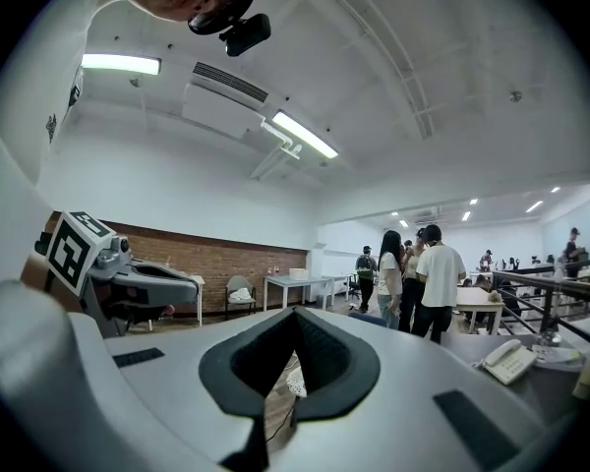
Q1. Compute the depth of the surface at x=355, y=301 in camera coordinates. Answer in m.
A1. 4.11

Q2. Check whether the distance from the camera to the surface at x=246, y=285 is below 4 m. Return a boolean.
A2. True

Q3. Does the camera see the surface at x=213, y=241 at a greater distance than the surface at x=324, y=188? Return a boolean.
A3. False

